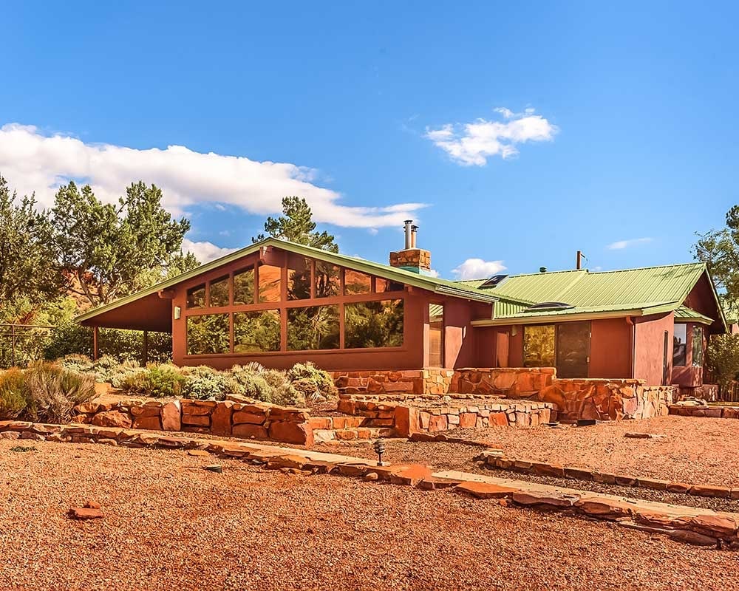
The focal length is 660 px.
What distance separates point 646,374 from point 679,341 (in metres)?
3.13

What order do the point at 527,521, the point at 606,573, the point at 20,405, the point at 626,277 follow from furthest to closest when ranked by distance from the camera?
the point at 626,277 > the point at 20,405 > the point at 527,521 > the point at 606,573

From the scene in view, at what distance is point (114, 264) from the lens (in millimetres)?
35406

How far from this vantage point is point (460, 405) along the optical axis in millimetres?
11961

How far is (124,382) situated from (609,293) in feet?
45.0

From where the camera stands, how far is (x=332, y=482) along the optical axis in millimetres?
6113

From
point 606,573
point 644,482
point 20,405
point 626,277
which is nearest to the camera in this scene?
point 606,573

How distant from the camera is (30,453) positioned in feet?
23.9

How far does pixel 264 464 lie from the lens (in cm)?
693

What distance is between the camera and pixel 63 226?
3488cm

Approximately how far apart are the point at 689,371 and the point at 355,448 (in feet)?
46.6

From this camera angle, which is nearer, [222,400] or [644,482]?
[644,482]

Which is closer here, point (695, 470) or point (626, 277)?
point (695, 470)

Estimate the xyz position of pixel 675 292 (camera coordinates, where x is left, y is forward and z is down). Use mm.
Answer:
(-8680, 18844, -94)

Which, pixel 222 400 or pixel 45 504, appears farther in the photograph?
pixel 222 400

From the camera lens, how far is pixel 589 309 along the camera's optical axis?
16.9 m

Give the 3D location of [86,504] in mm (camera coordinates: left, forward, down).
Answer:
(2188, 5121, 1612)

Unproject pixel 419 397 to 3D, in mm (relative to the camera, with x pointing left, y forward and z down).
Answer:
(-1050, 13969, 2140)

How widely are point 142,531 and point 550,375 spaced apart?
11.7 metres

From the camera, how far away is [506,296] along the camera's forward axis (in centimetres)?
1912

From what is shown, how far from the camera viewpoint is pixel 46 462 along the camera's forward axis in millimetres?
6727

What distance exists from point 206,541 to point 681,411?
14216 mm

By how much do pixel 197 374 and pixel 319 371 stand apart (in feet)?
10.5
